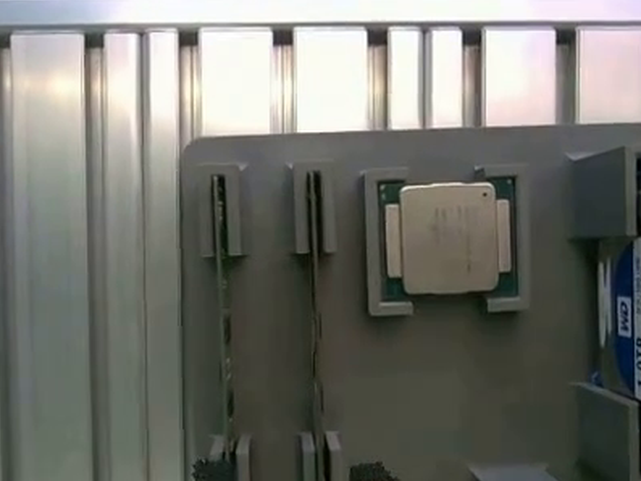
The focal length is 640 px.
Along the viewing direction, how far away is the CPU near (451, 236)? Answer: It's about 10in away.
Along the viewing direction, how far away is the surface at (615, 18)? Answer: It's about 11in away.
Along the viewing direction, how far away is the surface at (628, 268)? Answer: It's about 10in away.
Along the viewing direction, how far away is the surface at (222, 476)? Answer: It's about 5in away.
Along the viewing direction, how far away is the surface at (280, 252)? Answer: It's about 10in away.
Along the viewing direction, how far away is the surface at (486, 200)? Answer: It's about 10in away.
